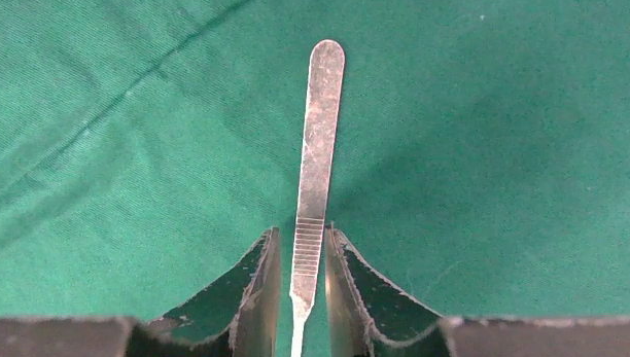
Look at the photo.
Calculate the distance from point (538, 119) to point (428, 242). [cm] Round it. 6 centimetres
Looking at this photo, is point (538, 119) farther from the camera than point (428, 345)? Yes
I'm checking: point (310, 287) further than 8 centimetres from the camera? Yes
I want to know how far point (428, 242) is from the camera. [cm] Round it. 16 centimetres
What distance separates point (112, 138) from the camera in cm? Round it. 15 centimetres
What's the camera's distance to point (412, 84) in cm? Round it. 15 centimetres
